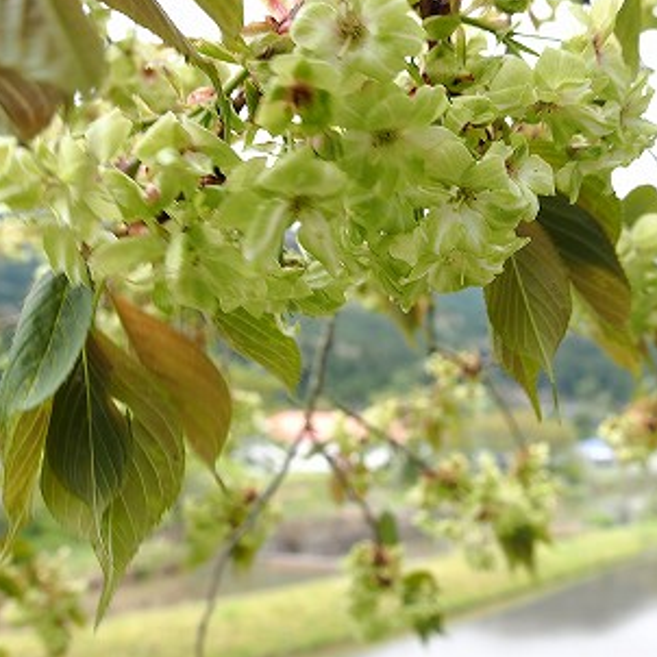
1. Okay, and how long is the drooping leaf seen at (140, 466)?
Roughly 3.5 inches.
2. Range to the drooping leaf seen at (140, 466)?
Roughly 16.9 inches.
